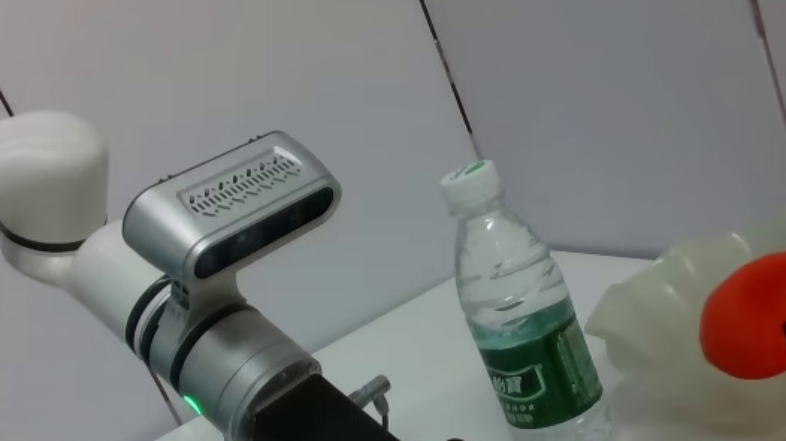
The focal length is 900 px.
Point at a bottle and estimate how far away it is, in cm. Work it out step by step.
Pixel: (513, 290)
Edge pixels: (470, 332), (568, 295)
Apparent span = √((568 - 470)² + (332 - 295)²) = 105 px
True span ≈ 5.8 cm
Depth = focal length × true span / apparent span = 900 × 5.8 / 105 = 49.7 cm
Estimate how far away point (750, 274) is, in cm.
50.7
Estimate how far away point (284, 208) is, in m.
0.383
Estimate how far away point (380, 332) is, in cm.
91.5
